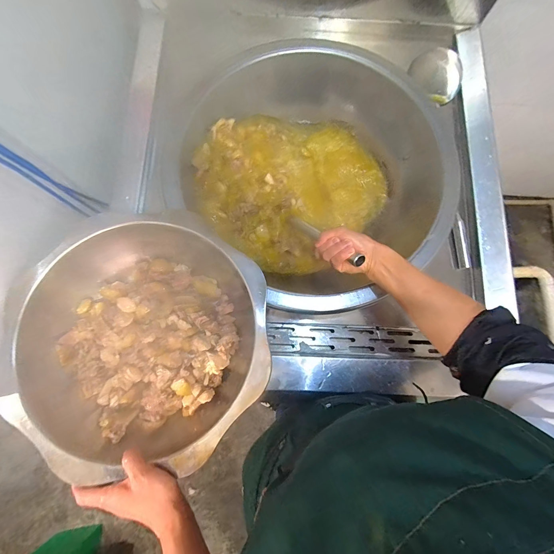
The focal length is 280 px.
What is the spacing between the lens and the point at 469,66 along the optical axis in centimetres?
64.6

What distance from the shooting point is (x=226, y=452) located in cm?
131.1

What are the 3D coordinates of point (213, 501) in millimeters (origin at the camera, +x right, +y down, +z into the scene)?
(-286, 1014, 1286)

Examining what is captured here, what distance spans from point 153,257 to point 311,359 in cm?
36.0

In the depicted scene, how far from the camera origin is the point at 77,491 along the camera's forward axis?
368 millimetres

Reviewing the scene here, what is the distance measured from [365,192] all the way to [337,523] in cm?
64.9

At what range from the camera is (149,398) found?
45.6cm

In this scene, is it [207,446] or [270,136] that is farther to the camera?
[270,136]

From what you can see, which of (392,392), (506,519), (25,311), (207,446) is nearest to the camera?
(506,519)

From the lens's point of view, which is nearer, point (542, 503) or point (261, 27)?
point (542, 503)

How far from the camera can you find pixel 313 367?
1.678 ft

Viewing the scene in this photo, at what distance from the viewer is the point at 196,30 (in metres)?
0.67

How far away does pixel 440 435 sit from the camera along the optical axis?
217 mm

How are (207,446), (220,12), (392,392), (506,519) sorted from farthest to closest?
(220,12) > (392,392) > (207,446) > (506,519)

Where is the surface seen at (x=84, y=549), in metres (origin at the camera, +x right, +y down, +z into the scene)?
(-0.737, 1.041, 1.090)

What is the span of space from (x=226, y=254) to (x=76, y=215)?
0.29 meters

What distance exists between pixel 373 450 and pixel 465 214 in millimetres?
569

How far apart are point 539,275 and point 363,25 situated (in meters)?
1.34

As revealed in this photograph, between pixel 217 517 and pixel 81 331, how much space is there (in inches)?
49.72

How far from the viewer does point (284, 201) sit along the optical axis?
0.64 m

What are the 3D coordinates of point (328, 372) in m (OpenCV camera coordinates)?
(0.092, 0.171, 0.509)

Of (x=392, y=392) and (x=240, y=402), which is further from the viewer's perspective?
(x=392, y=392)

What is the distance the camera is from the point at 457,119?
675 mm
